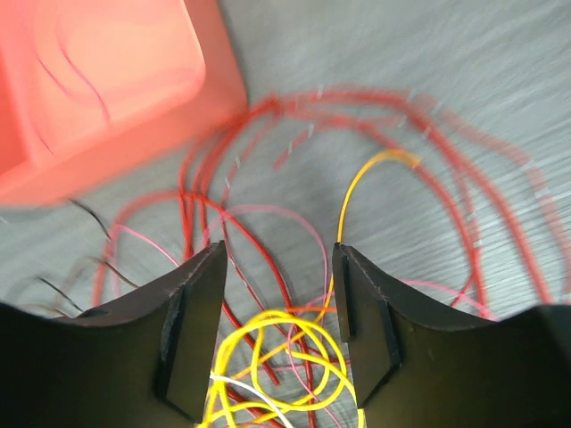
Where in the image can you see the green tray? I don't see a green tray.
Where in the image can you see the red-orange tray? <89, 71>
